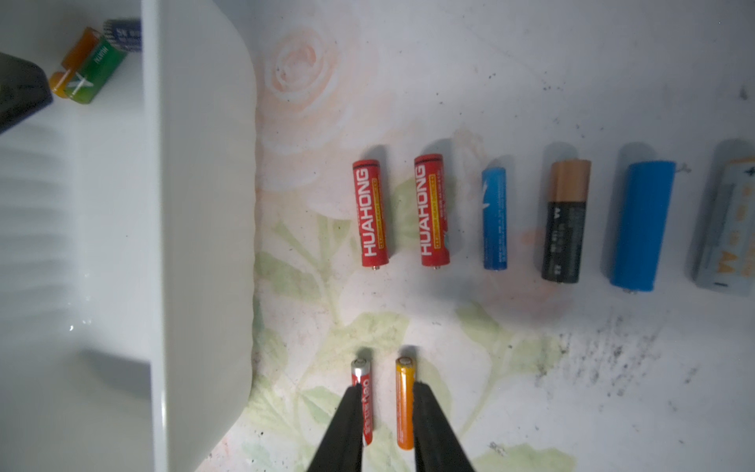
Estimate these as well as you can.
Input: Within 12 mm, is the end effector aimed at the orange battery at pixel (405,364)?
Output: no
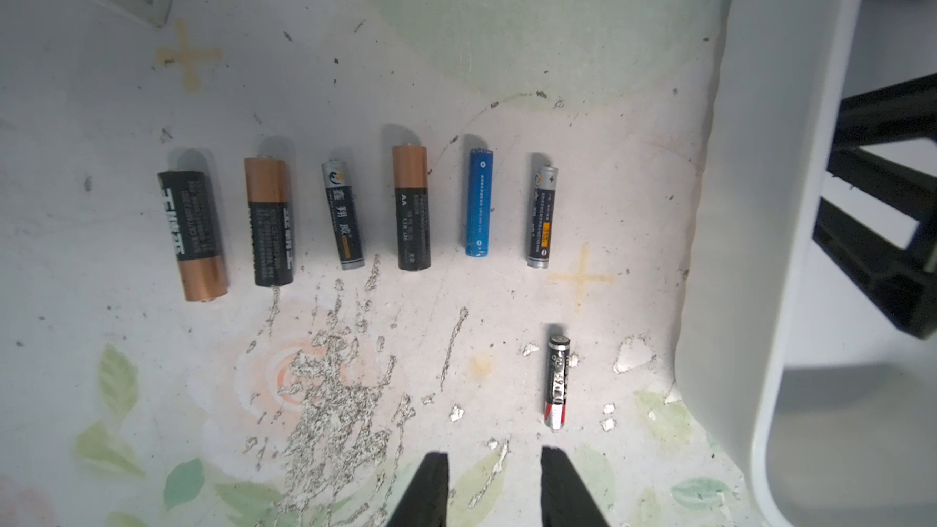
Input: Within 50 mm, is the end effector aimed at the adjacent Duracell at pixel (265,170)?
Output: no
